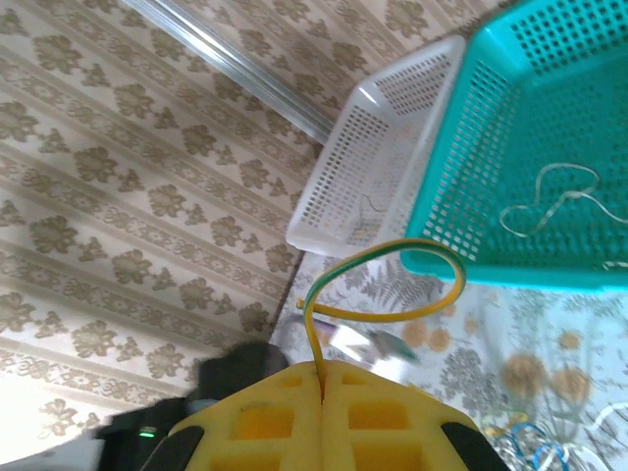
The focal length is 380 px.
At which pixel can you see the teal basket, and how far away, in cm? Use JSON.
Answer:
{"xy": [492, 270], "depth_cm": 32.2}

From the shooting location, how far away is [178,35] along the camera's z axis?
0.75m

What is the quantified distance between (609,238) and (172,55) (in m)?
0.78

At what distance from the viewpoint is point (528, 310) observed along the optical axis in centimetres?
38.9

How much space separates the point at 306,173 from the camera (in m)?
0.91

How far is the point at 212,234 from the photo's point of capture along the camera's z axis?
0.79 metres

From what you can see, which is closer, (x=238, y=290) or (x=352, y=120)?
(x=352, y=120)

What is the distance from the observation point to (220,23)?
2.408ft

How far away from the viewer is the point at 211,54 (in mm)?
775

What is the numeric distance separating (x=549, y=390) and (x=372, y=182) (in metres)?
0.46

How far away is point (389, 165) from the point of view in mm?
704

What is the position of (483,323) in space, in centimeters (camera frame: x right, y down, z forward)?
(18.4, 9.8, 42.2)

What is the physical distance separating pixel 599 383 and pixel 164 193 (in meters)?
0.71

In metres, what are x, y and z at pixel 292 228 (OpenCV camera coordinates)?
(-0.042, -0.012, 0.676)

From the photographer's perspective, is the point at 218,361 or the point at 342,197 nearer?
the point at 218,361

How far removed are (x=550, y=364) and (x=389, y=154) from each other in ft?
1.53

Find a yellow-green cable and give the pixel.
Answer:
(432,260)

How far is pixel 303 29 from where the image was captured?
0.67m

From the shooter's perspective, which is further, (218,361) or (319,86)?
(319,86)
